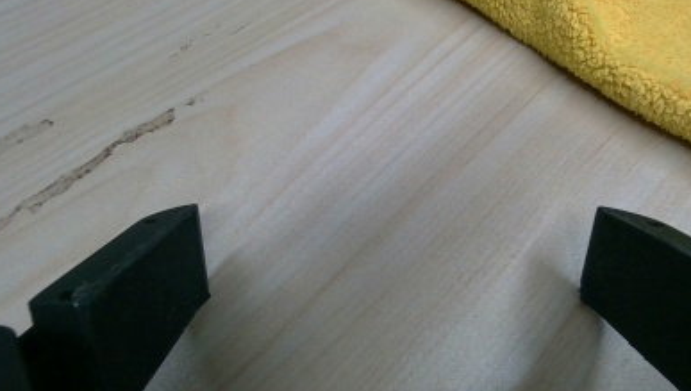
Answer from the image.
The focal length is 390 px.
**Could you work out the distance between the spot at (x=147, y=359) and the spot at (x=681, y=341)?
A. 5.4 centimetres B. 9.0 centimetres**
B. 9.0 centimetres

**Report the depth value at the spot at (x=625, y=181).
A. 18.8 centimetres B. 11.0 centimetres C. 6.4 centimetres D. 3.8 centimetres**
B. 11.0 centimetres

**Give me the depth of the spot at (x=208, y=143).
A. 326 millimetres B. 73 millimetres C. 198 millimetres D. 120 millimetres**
D. 120 millimetres

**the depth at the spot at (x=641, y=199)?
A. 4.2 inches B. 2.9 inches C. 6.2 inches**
A. 4.2 inches

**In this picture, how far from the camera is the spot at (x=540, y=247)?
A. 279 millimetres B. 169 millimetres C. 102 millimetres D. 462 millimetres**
C. 102 millimetres

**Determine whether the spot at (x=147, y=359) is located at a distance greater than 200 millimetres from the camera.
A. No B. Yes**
A. No

